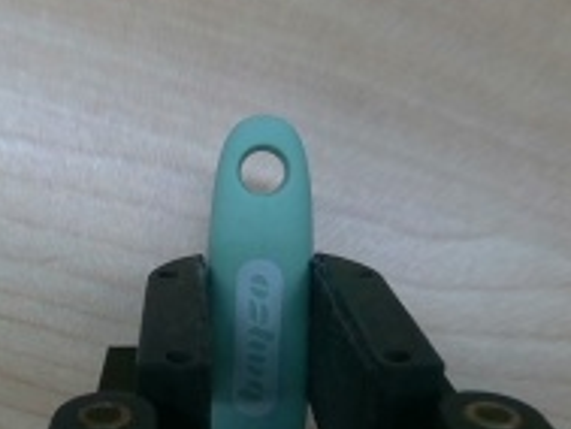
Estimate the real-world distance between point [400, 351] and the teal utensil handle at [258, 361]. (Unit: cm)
2.8
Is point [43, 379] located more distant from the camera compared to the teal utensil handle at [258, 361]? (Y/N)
Y
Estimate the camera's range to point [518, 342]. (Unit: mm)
136
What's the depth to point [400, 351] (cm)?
7.7
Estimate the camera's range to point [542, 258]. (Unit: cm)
13.9
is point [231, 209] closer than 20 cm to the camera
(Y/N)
Y
